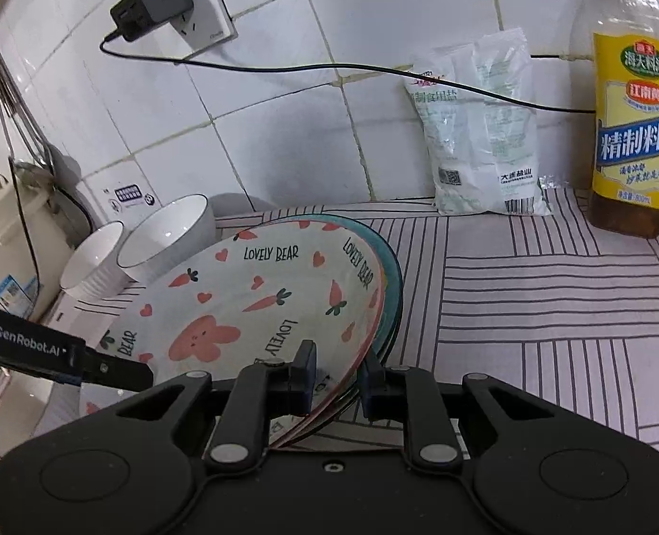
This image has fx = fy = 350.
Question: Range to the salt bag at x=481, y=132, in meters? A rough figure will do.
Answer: 0.23 meters.

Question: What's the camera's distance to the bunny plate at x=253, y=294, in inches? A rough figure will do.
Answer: 10 inches.

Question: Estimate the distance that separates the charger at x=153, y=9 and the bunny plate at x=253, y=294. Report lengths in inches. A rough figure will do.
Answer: 10 inches.

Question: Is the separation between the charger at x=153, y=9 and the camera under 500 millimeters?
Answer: Yes.

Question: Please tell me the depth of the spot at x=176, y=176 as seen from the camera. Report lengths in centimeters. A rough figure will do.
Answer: 42 centimeters.

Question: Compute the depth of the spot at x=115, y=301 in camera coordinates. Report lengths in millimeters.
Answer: 381 millimeters.

